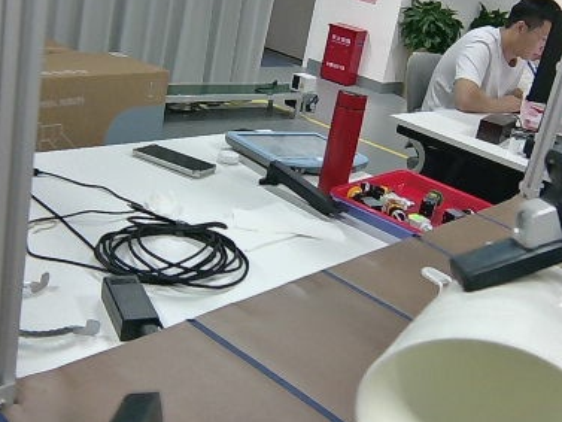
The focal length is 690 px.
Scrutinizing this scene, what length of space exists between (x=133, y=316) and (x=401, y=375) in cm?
65.7

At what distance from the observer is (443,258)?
108.5 centimetres

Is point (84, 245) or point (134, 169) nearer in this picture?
point (84, 245)

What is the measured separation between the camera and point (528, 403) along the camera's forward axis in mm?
225

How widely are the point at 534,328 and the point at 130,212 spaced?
3.405 ft

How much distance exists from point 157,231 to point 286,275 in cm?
22.1

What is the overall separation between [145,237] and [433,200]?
0.635 m

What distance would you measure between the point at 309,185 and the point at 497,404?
117.8 centimetres

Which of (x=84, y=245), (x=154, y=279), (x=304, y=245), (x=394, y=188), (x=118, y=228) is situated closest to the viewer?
(x=154, y=279)

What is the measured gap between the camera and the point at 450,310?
0.786ft

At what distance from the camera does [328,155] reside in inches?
56.68

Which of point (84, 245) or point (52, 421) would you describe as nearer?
point (52, 421)

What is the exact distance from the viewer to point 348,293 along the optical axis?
3.005ft

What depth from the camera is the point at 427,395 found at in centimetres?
24.0

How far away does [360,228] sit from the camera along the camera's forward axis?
1327mm

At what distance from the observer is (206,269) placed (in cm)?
104.3

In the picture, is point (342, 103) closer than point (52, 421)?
No

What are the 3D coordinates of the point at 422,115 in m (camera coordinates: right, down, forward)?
(0.518, -0.349, 2.488)

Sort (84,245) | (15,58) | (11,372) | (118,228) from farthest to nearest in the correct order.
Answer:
1. (118,228)
2. (84,245)
3. (11,372)
4. (15,58)

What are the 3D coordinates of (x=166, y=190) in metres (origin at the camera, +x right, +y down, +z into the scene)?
(-0.216, -0.040, 1.323)

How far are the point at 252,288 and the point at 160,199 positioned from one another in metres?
0.316

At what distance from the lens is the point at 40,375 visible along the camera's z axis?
64.8 centimetres

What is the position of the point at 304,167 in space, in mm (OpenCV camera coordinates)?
(52, -95, 1509)
